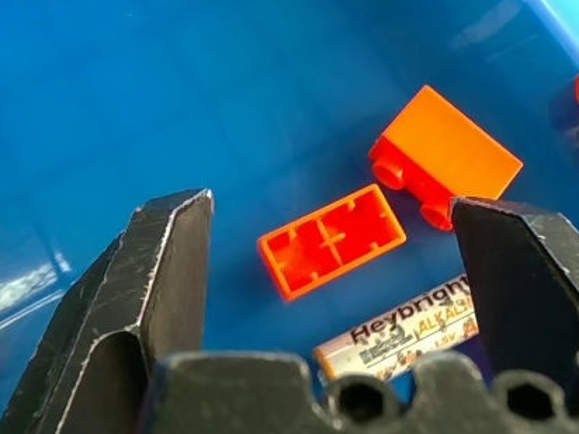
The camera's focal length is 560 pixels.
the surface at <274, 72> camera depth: 19 cm
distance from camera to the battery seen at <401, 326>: 16 cm
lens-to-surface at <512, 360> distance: 9 cm
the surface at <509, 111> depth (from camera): 18 cm
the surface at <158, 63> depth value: 18 cm
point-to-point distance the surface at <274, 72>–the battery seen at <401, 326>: 9 cm
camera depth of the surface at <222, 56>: 19 cm
